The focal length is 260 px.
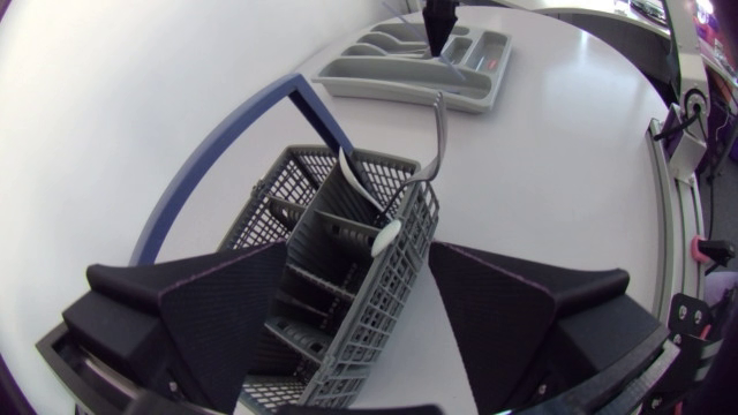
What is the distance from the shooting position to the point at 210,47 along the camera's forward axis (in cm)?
51.8

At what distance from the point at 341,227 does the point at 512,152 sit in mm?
249

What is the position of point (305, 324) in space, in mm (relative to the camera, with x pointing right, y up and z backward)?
(-47, -121, -207)

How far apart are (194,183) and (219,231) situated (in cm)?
34.1

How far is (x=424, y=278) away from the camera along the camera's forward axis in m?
0.254

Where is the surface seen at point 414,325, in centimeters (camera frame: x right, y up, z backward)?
(5.5, -13.5, -22.8)

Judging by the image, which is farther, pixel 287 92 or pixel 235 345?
pixel 287 92

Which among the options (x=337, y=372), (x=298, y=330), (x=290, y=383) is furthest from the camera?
(x=290, y=383)

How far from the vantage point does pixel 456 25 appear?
48.1 centimetres

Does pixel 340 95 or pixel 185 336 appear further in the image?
pixel 340 95

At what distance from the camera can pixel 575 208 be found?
226 millimetres

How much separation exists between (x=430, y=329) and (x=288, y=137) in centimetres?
42.1

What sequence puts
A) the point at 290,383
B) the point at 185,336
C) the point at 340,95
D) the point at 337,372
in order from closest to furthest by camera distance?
the point at 185,336 → the point at 337,372 → the point at 290,383 → the point at 340,95

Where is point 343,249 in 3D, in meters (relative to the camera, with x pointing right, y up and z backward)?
(-0.014, -0.058, -0.245)

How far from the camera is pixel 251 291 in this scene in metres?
0.074

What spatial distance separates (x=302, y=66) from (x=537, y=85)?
64.1 centimetres

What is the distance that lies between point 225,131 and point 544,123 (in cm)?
39.6

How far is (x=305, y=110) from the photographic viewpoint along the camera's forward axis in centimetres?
18.7

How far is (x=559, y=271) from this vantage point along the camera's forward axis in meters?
0.053

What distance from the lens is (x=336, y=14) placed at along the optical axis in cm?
79.9

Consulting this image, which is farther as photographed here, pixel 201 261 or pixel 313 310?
pixel 313 310

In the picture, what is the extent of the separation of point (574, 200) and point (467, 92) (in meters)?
0.252

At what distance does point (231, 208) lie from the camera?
437 mm
